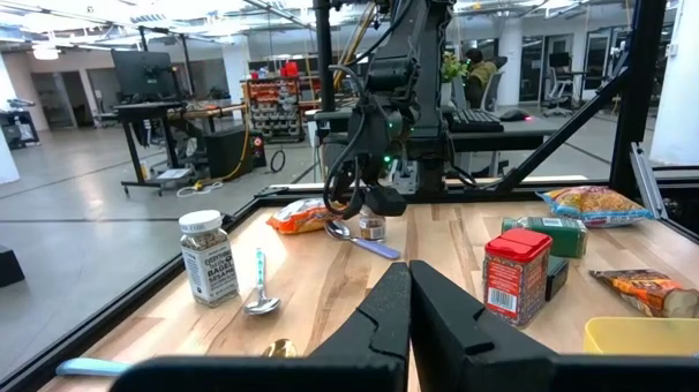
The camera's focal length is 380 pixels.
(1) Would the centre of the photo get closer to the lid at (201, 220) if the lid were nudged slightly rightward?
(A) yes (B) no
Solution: A
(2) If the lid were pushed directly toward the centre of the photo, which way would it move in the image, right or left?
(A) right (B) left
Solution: A
